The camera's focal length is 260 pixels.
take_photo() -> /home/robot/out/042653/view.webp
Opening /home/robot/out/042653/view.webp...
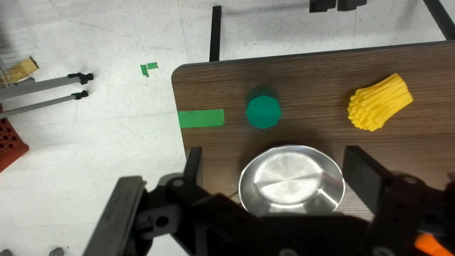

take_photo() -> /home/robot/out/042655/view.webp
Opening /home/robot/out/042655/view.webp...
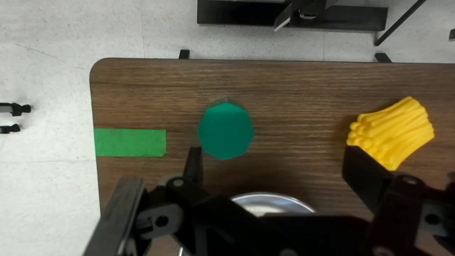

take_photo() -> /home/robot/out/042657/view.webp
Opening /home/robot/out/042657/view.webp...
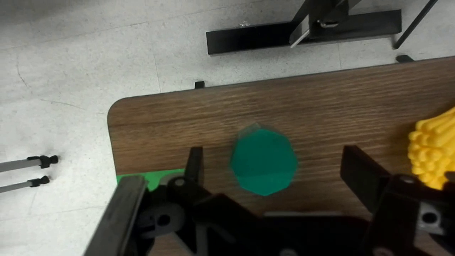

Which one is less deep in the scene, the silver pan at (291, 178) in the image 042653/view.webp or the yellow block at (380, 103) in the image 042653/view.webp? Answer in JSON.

{"estimate": "yellow block"}

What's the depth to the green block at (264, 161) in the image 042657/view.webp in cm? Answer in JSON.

{"estimate_cm": 14.5}

